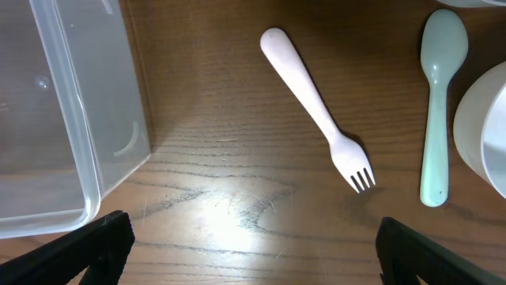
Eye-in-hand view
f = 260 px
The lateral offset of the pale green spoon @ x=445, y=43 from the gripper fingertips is 0.145 m right.
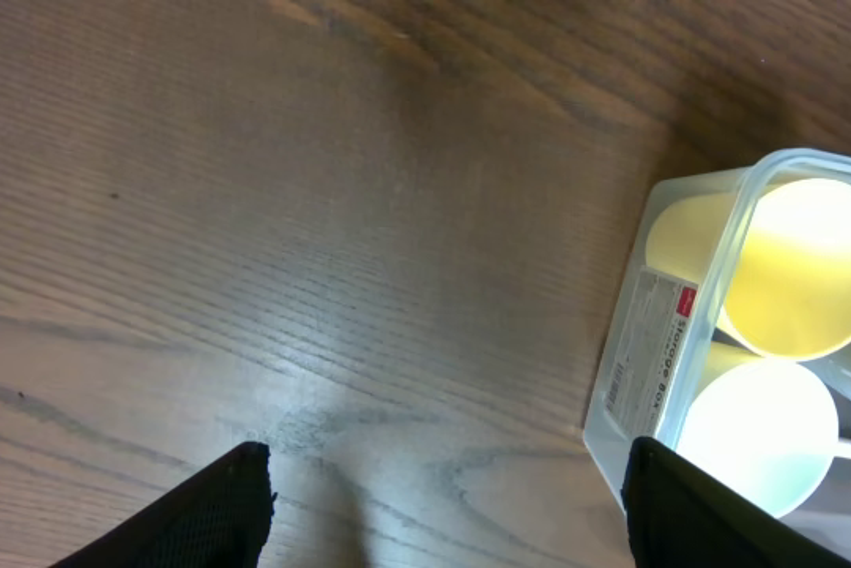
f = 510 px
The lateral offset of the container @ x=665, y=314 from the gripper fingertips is 0.103 m right.
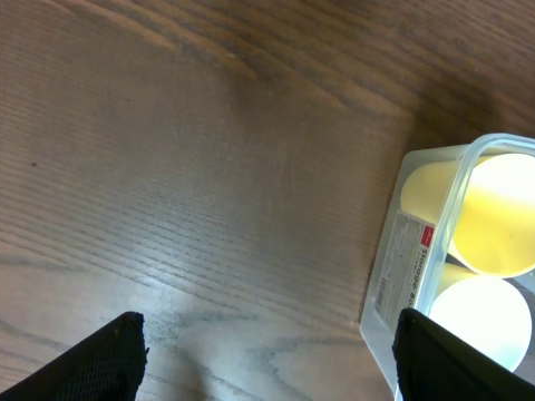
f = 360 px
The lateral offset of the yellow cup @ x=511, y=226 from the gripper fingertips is 0.165 m right.
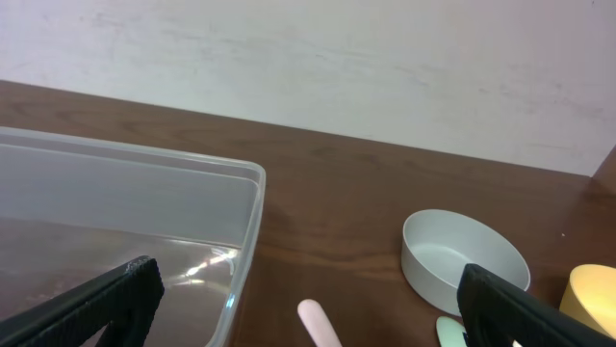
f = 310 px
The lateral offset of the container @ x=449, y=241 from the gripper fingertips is 0.168 m right.
